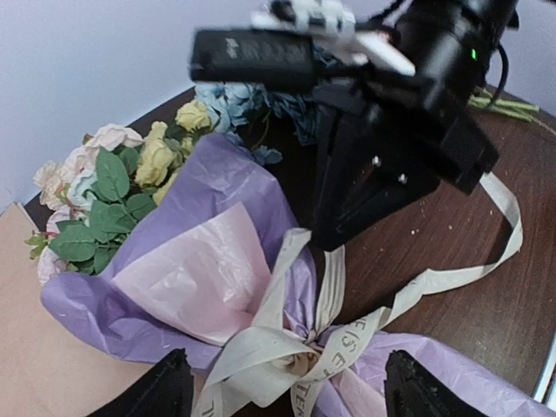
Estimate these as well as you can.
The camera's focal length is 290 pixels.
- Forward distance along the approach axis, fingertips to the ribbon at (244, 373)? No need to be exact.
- 2 centimeters
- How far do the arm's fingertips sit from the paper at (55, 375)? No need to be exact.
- 28 centimeters
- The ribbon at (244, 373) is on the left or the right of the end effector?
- Left
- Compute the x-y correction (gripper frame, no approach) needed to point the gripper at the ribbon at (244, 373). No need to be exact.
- 2 centimeters left, 3 centimeters down
